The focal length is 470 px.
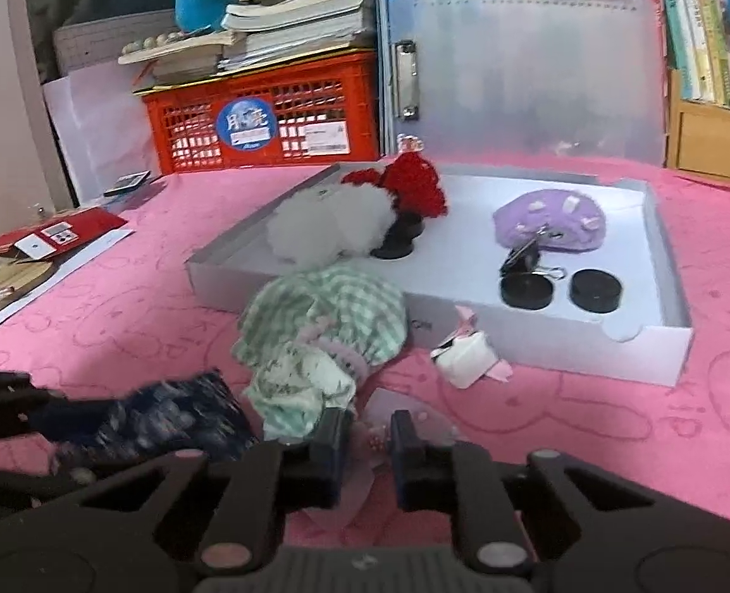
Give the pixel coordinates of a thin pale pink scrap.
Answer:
(371,442)

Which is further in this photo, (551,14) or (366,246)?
(551,14)

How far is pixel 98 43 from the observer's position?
567 millimetres

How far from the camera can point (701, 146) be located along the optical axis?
432mm

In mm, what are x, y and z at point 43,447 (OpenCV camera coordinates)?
(-179, 83, 208)

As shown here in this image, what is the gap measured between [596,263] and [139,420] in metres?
0.290

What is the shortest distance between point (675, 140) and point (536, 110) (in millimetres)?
177

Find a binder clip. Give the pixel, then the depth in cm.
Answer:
[530, 261], 29.1 cm

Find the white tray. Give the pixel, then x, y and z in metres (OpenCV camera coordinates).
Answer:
(674, 283), at (0.172, -0.008, 0.222)

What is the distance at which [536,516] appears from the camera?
0.249ft

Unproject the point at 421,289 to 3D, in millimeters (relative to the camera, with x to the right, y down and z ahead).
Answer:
(36, -4, 299)

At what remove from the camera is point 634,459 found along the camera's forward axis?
6.50 inches

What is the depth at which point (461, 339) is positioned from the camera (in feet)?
0.697

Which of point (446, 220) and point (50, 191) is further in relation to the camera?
point (50, 191)

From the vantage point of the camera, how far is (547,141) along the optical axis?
49.9 centimetres

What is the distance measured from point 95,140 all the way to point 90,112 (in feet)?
0.147

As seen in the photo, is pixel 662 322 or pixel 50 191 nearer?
pixel 662 322

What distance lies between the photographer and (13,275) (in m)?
0.400

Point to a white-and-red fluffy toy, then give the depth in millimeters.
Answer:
(352, 215), 339 millimeters

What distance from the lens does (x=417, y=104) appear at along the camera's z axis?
519 mm

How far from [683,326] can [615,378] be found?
0.043 meters
